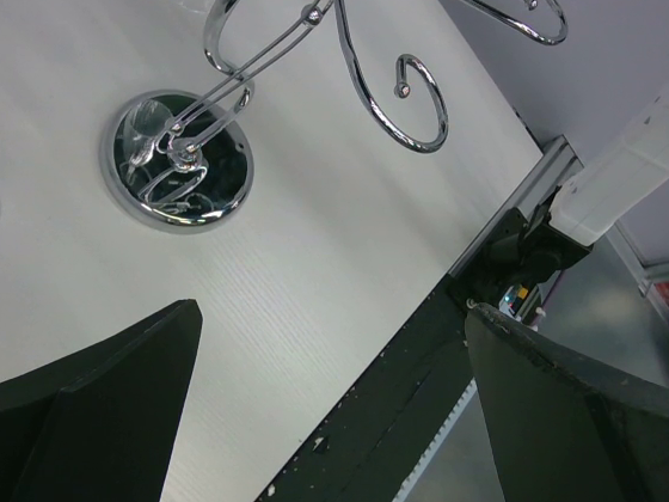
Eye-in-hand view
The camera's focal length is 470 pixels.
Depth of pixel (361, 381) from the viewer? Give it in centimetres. 50.9 cm
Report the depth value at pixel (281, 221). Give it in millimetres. 509 mm
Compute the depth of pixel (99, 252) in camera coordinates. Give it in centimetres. 41.2 cm
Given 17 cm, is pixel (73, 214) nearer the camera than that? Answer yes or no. No
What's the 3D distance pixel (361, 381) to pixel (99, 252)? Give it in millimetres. 294 mm
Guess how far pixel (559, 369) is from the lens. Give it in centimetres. 9.1 cm
